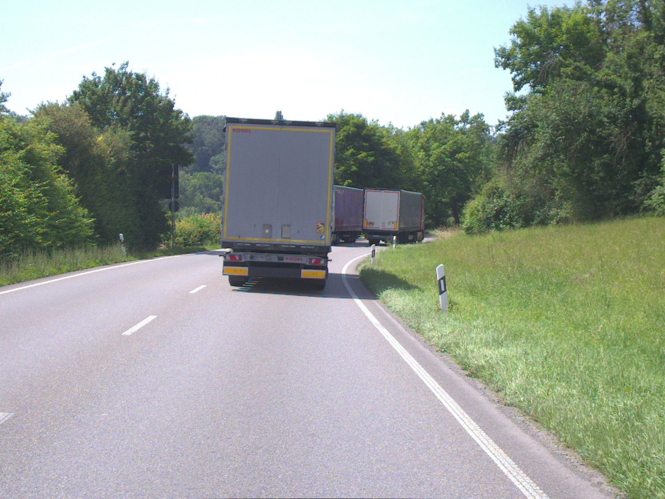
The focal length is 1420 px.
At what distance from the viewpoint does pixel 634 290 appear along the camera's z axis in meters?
24.0

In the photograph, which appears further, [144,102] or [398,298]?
[144,102]

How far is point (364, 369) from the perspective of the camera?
15.6 meters

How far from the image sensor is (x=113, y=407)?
38.3 feet

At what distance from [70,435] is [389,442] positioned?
2299 millimetres

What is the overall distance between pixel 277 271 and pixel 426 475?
23.3 metres

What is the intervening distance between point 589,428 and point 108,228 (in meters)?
47.0

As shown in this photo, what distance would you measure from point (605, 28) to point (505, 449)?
238 feet

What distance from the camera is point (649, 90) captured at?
70121 mm

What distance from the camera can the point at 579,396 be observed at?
11441mm

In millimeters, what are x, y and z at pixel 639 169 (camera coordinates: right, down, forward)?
(14973, -3877, 69627)

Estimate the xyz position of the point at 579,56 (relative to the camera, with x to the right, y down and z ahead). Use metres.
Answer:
(13.61, -10.59, 78.83)

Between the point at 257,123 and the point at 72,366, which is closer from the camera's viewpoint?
the point at 72,366

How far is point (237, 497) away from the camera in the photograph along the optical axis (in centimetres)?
807

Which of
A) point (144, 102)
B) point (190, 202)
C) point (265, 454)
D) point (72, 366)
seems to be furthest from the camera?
point (190, 202)

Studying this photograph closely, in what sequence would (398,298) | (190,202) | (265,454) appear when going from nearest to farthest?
(265,454), (398,298), (190,202)

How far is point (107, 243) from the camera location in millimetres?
51040

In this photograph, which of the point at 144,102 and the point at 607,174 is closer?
the point at 144,102

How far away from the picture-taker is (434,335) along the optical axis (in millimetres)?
20480

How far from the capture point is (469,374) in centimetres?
1536

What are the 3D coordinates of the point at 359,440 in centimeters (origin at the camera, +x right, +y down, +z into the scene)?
(20, 137, 1030)

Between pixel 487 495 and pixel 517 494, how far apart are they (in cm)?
17

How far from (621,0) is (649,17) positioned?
6.30ft
